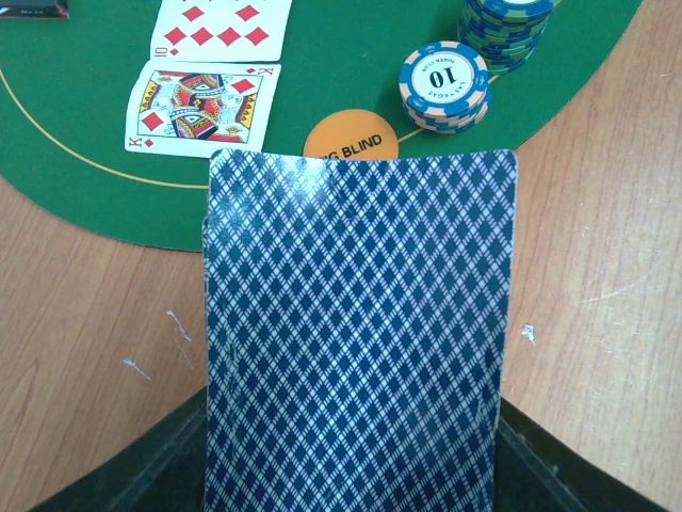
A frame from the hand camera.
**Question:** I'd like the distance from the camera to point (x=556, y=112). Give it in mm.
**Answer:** 203

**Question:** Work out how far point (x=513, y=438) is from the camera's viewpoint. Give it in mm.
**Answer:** 67

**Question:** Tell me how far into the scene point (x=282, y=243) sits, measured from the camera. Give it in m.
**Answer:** 0.078

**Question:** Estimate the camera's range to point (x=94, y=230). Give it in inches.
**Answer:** 9.1

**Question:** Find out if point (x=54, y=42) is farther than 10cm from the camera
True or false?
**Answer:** true

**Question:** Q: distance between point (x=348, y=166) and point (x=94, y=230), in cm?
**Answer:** 20.6

